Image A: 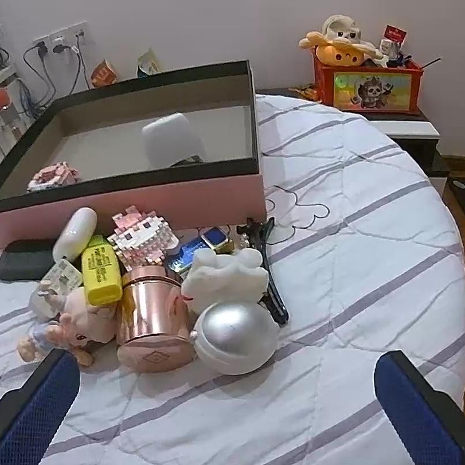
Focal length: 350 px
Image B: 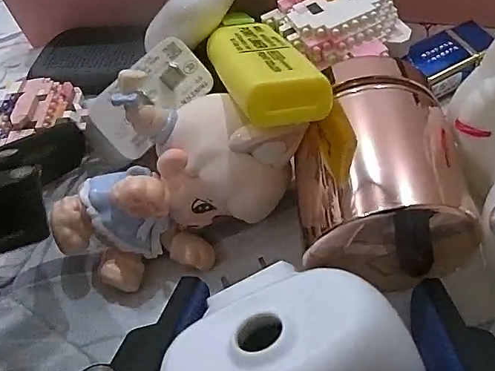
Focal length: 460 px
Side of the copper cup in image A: left.
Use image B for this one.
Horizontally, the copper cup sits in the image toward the right.
